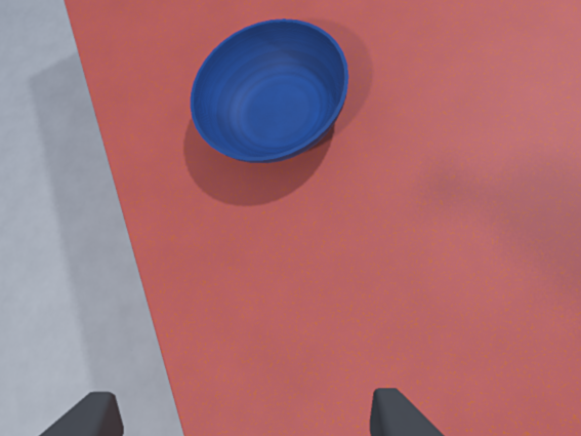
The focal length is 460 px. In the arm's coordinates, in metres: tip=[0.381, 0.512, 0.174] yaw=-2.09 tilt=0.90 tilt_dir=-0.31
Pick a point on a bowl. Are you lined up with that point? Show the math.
Bowl: pixel (270, 90)
Where the gripper would land if lowered vertically: (355, 390)
Gap right in the image ≈ -0.062 m
Gap up in the image ≈ 0.245 m
Image right, in the arm's axes = (cos(yaw), sin(yaw)) = (cos(-2.09), sin(-2.09)) = (-0.496, -0.868)
Image up, in the arm's axes = (-sin(yaw), cos(yaw)) = (0.868, -0.496)
Move = gap right * image right + gap up * image up = -0.062 * (-0.496, -0.868) + 0.245 * (0.868, -0.496) = (0.243, -0.068) m
Goal = tip + move = (0.381, 0.512) + (0.243, -0.068) = (0.624, 0.444) m
Length of the move = sqrt(0.243^2 + (-0.068)^2) = 0.252 m
Lined up (within 0.02 m)? 0.252 >= 0.02, so no
